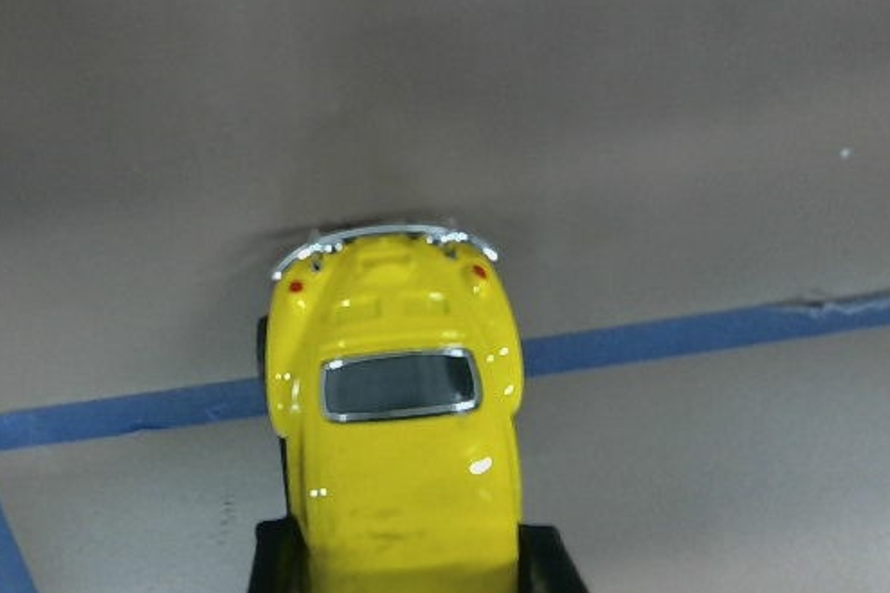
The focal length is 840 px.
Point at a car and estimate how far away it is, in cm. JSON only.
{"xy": [393, 357], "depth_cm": 14.0}
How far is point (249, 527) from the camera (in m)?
0.20
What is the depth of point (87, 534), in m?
0.20
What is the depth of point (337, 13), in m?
0.15
